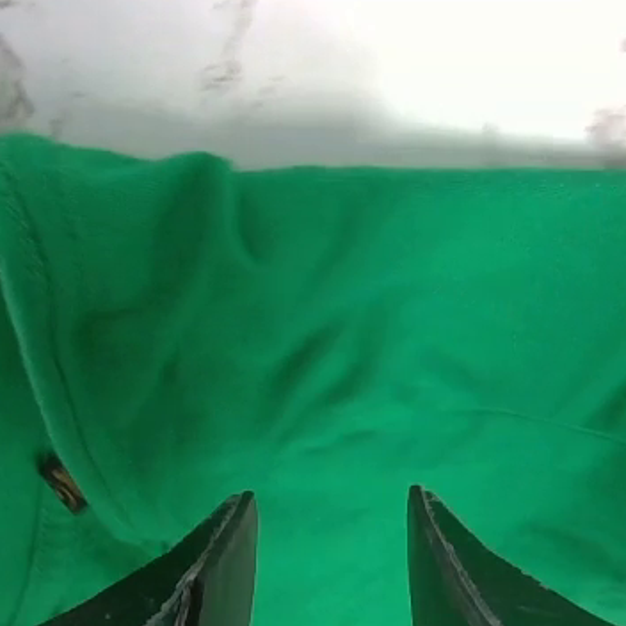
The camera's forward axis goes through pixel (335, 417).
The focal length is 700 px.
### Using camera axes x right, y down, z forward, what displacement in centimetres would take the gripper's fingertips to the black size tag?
(-6.3, -0.6, 1.0)

